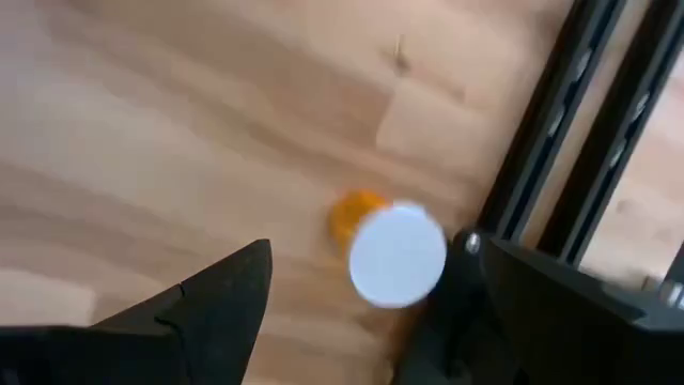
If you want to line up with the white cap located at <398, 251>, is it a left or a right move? Right, judging by the image.
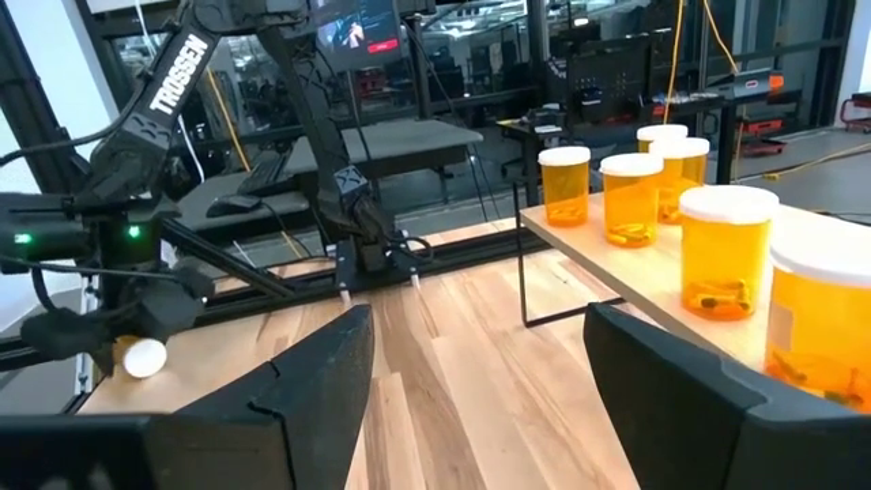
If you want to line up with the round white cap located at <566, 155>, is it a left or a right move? Right, judging by the image.
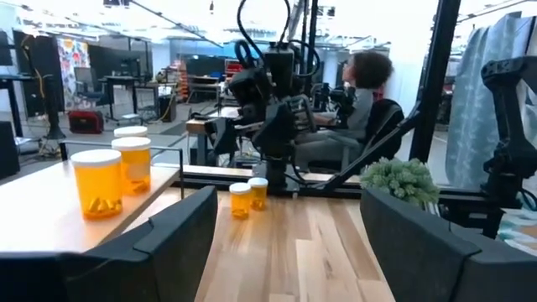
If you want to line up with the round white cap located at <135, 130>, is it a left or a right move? Left, judging by the image.
